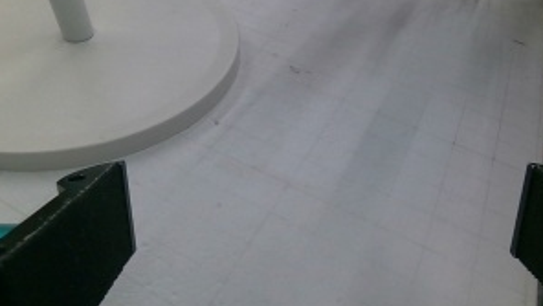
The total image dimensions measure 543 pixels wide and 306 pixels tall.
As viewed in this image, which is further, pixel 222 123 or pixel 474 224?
pixel 222 123

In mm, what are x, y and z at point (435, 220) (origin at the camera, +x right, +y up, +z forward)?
(82, -34, 196)

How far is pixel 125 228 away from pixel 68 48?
20.1 centimetres

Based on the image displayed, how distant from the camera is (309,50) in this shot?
0.291 metres

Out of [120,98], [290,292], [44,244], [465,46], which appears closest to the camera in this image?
[44,244]

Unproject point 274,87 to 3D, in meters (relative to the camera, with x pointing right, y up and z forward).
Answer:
(0.002, 0.043, 0.258)

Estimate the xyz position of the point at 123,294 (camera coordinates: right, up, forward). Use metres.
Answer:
(-0.059, -0.056, 0.160)

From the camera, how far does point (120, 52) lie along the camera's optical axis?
25.3 centimetres

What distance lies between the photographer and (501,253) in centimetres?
18.5

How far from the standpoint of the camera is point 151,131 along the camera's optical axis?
211 millimetres

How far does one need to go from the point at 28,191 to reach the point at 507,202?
24.1 cm

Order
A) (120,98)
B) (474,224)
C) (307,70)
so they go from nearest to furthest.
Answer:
(474,224) → (120,98) → (307,70)

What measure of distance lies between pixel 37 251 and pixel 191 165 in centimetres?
14.5

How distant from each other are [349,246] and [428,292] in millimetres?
39

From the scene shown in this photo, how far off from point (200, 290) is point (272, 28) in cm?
21.2

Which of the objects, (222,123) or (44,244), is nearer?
(44,244)

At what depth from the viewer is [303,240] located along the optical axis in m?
0.183

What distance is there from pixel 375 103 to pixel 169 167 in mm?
135

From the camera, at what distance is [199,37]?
27.2 cm

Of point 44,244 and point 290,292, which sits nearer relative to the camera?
point 44,244

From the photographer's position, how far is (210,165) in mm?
209

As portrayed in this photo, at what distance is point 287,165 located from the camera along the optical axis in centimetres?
21.3

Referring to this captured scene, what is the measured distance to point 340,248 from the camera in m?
0.181
